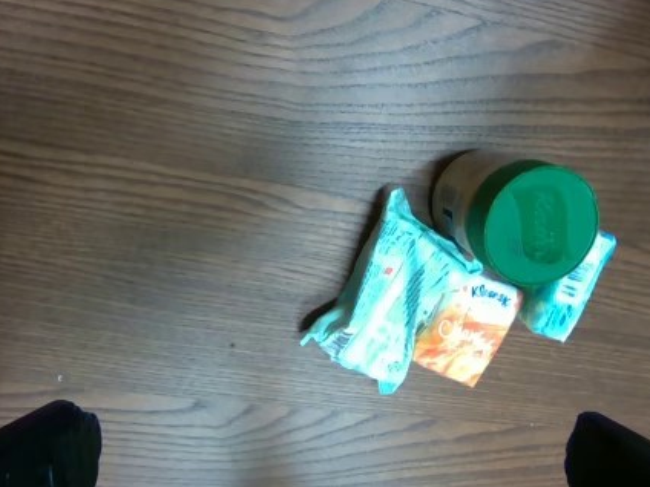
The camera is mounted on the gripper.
Input: The spot at pixel (x=42, y=392) is how far from the camera?
Output: 0.339 m
Input: nearer the camera? the spot at pixel (x=636, y=349) or the spot at pixel (x=400, y=209)
Output: The spot at pixel (x=400, y=209)
Input: What distance separates the spot at pixel (x=503, y=256) from the camera?
Output: 0.259 m
Input: Can you measure the spot at pixel (x=629, y=420) to the spot at pixel (x=42, y=392)?
Output: 0.457 m
Input: Is the spot at pixel (x=629, y=420) further back in the scene than the spot at pixel (x=261, y=176)?
Output: Yes
Input: Give the depth of the spot at pixel (x=359, y=330) relative to the camera.
Output: 0.319 m
Input: How far apart, point to point, are the spot at pixel (x=503, y=256) and the spot at pixel (x=261, y=176)?
Output: 0.154 m
